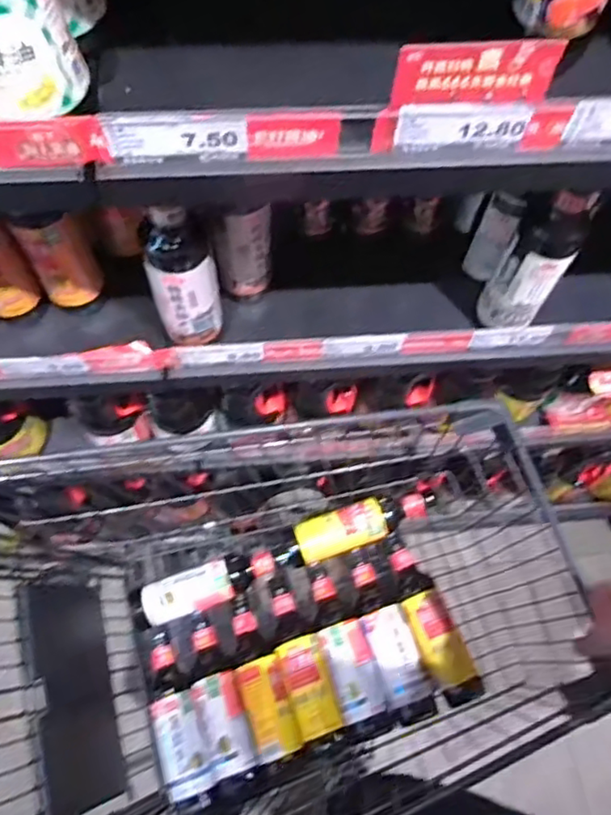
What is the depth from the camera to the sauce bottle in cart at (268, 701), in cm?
90.5
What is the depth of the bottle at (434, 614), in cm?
91.0
